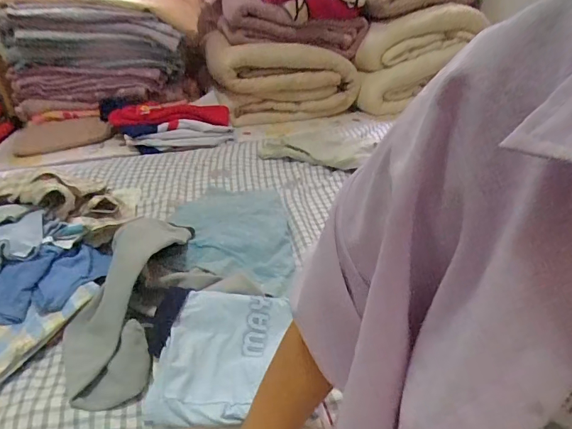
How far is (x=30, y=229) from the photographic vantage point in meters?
0.69

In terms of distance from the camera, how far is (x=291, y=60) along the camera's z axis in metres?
1.37

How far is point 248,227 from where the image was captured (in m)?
0.77

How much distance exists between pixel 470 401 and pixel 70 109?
5.098 feet

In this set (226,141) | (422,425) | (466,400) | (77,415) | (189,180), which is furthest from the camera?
(226,141)

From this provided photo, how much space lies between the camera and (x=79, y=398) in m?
0.51

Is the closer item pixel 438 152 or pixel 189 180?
pixel 438 152

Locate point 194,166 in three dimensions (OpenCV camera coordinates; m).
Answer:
(-0.249, -0.131, 1.100)

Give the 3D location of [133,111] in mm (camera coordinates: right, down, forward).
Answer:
(-451, -305, 1189)

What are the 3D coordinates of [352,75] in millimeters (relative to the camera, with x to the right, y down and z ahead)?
(237, -496, 1442)

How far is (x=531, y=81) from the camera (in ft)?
0.54

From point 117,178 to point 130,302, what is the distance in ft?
1.72

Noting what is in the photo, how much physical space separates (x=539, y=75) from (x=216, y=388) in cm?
43.4

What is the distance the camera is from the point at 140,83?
1.40m

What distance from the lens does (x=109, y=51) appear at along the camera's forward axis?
1.33 m

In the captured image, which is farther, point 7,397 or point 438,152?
point 7,397

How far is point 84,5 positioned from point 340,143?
35.76 inches

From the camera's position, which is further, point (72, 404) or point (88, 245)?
point (88, 245)

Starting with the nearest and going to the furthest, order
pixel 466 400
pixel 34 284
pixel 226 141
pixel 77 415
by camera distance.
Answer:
pixel 466 400
pixel 77 415
pixel 34 284
pixel 226 141

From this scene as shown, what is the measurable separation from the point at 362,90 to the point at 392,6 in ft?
1.03

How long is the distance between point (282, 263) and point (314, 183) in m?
0.34

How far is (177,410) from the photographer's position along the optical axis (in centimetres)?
43.3

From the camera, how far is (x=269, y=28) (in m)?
1.33
